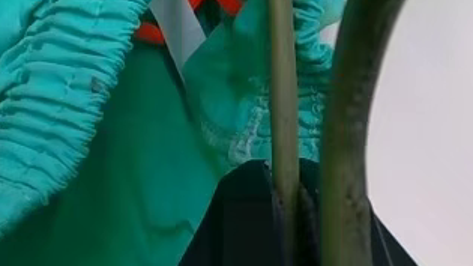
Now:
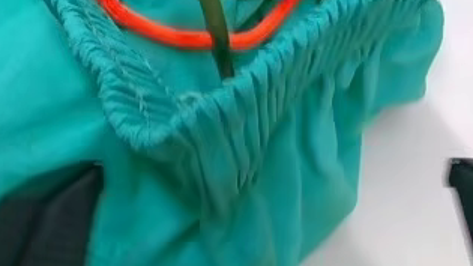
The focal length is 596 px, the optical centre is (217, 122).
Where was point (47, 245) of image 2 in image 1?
on the gripper
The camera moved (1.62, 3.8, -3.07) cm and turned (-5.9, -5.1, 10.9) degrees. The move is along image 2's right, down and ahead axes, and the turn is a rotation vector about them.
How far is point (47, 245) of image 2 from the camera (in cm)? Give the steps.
Match in image 1: it moves with the camera, so can't triangulate
Depth by eye ≈ 7.6 cm
